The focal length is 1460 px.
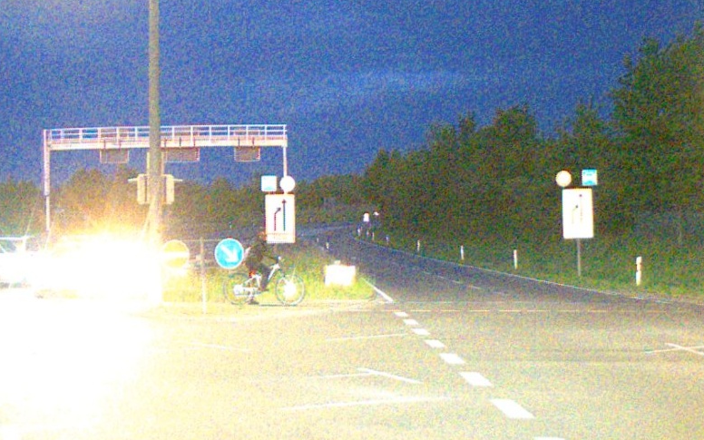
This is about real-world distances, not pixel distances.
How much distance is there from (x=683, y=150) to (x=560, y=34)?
25.7 ft

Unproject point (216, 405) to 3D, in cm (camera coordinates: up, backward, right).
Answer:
(-170, -1405, -130)

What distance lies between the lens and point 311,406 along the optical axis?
14157 mm

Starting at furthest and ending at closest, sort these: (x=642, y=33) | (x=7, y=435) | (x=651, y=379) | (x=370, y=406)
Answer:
(x=642, y=33), (x=651, y=379), (x=370, y=406), (x=7, y=435)

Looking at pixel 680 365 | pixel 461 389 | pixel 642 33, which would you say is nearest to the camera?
pixel 461 389

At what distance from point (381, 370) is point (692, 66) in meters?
44.1

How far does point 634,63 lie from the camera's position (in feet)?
202

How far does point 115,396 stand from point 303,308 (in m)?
17.5

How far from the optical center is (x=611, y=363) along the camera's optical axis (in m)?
19.2

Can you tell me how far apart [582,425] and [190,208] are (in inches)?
735

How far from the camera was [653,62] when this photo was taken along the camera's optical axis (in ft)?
198

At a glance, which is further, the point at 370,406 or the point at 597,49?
the point at 597,49

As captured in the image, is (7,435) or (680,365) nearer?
(7,435)

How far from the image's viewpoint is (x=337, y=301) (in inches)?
1419

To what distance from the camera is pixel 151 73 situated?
107 ft

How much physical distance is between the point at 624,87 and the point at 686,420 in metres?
49.4

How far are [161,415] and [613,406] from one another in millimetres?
4360

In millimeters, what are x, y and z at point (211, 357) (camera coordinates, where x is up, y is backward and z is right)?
(-1790, -19922, -1907)

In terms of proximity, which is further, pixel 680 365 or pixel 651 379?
pixel 680 365

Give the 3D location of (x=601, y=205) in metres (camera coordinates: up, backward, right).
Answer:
(0.70, -76.11, 12.92)

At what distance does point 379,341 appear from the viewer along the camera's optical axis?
74.7ft

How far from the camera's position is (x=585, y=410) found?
13814 millimetres

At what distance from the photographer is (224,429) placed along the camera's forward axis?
12129mm
